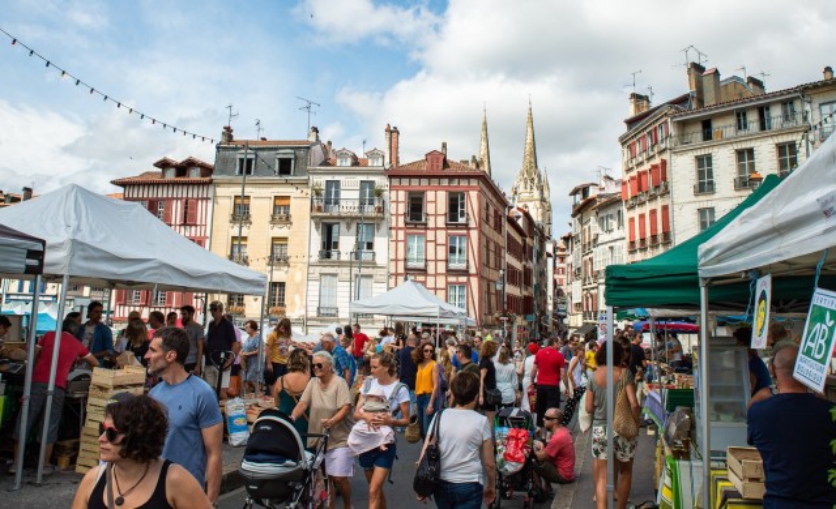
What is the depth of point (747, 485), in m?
3.613
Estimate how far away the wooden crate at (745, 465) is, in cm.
376.2
